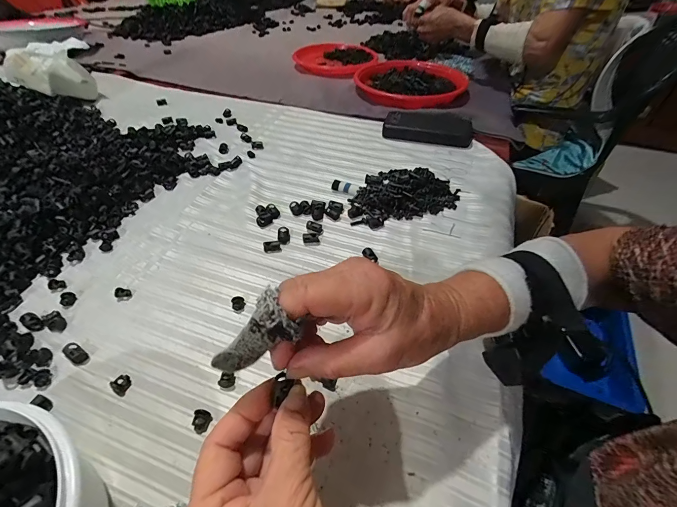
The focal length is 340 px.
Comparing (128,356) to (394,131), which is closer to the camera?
(128,356)

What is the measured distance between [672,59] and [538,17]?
319mm

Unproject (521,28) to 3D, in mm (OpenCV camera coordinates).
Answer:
(286, -352, 523)

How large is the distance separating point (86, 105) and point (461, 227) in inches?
29.84

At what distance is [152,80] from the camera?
79.7 cm

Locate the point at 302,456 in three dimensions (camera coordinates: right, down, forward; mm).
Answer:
(-18, 104, 171)

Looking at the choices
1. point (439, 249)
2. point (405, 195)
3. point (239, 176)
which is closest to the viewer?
point (439, 249)

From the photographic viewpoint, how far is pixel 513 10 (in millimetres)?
608

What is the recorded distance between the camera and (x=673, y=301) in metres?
0.22

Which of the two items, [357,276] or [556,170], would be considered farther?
[556,170]

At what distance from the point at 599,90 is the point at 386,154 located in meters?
0.46

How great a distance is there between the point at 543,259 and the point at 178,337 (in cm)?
33.3

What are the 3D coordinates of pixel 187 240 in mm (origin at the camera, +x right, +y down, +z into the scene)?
(-188, -16, 417)

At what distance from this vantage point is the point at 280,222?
1.467 feet

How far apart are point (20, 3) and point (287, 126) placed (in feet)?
5.00

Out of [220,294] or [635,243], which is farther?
[220,294]

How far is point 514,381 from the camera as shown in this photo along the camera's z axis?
0.26m

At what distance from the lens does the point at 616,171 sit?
1.02 metres

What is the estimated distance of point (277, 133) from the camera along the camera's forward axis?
0.62 m

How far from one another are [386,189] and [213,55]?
73.7 cm

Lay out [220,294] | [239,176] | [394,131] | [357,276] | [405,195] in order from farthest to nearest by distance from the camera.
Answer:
[394,131]
[239,176]
[405,195]
[220,294]
[357,276]

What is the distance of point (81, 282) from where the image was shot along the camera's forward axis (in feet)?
1.21

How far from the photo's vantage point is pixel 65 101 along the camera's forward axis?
63.8 cm
